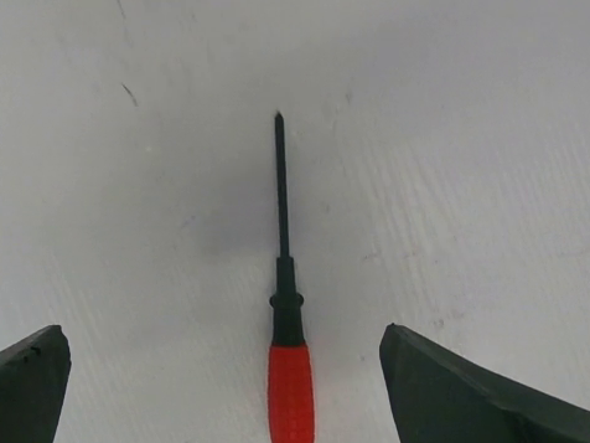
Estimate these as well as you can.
Query: Question for the scene: gripper goes 50 millimetres ahead in its facing direction — is the screwdriver still beyond it? (Y/N)
Result: N.
Query: Which way to the screwdriver from the tool tip, left or right? Tell me briefly.
Result: To reach the screwdriver, the hand has to go right.
